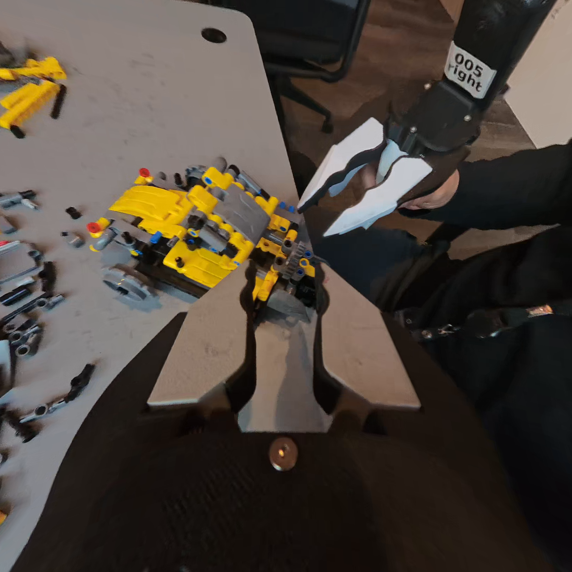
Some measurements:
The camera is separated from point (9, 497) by 14.5 centimeters.
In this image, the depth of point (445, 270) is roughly 33.8 centimeters.
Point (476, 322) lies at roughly 23.1 centimeters from the camera.
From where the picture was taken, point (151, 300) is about 20.3 centimeters away.
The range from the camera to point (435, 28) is 217.2 centimeters.
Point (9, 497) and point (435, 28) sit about 353.1 centimeters from each other.
